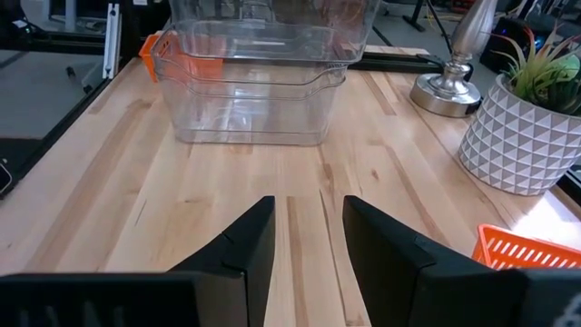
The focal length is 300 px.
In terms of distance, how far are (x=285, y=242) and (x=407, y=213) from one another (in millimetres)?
157

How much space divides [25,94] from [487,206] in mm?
2847

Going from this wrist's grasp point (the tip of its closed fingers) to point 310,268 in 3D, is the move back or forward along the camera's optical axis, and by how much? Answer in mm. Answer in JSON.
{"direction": "forward", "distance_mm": 187}

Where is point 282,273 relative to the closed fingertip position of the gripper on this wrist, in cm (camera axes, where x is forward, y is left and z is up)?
(18.0, 1.7, -8.9)

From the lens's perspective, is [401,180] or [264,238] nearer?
[264,238]

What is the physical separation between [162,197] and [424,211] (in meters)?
0.320

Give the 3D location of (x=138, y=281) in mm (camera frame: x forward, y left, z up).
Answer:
(35, 18, -14)

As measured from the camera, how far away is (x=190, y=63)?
1.173ft

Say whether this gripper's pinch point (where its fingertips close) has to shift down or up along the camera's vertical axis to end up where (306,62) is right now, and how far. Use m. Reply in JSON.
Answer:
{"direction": "up", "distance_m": 0.143}

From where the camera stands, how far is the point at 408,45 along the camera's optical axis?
3483 mm

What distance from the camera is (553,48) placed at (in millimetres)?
352

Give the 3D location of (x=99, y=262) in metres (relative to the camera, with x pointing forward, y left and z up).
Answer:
(0.281, 0.181, -0.095)

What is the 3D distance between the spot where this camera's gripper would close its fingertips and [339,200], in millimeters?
269

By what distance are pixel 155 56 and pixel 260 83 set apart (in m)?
0.127

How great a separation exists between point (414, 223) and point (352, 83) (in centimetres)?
38.5

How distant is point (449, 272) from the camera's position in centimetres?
5.6

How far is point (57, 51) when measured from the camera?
64.8 cm

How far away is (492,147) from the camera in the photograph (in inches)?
15.66

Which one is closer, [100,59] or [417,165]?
[417,165]

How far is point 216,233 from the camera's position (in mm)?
319

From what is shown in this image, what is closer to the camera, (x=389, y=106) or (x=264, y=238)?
(x=264, y=238)

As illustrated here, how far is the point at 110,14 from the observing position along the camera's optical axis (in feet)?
1.926

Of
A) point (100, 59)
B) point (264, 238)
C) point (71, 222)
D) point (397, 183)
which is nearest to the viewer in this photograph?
point (264, 238)

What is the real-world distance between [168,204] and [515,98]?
437 millimetres

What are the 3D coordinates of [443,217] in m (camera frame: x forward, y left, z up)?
(0.364, -0.191, -0.067)

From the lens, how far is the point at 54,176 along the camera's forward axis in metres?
0.362

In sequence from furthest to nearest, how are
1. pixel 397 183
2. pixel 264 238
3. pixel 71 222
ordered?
pixel 397 183
pixel 71 222
pixel 264 238
